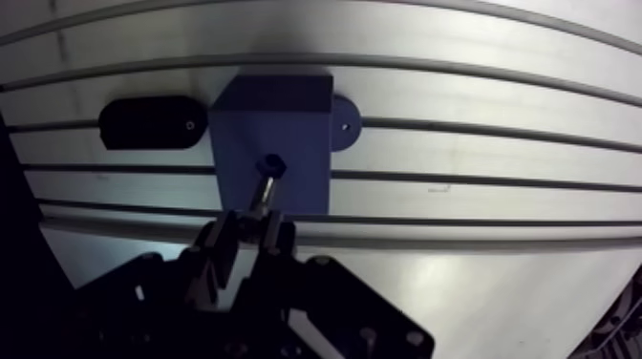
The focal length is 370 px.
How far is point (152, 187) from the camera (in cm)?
33.3
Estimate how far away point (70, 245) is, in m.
0.376
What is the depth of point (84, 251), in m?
0.380
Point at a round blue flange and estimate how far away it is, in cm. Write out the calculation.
Location: (346, 116)
Edge pixels: (346, 98), (346, 148)
Size in pixels = 148 - 98 = 50 px
Physical size: about 3.9 cm
Distance from the camera = focal length * physical size / size in pixels = 370 * 3.9 / 50 = 28.9 cm
